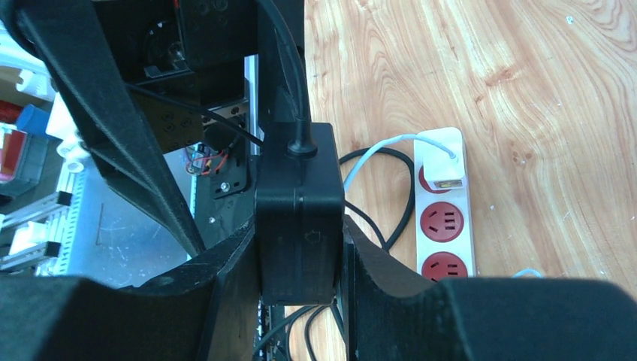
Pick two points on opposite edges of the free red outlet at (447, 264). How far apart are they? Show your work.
True size ≈ 3.5 cm
Opposite edges: (421, 269), (463, 262)
Size in the image = √((463 - 421)² + (269 - 262)²) = 43 px
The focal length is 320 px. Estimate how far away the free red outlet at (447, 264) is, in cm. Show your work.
Distance from the camera = focal length · true size / size in the image = 320 · 3.5 / 43 = 26.0 cm
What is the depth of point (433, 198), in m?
0.301
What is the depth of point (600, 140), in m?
0.274
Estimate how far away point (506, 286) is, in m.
0.034
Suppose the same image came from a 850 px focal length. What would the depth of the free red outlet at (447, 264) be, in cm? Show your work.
Distance from the camera = focal length · true size / size in the image = 850 · 3.5 / 43 = 69.2 cm
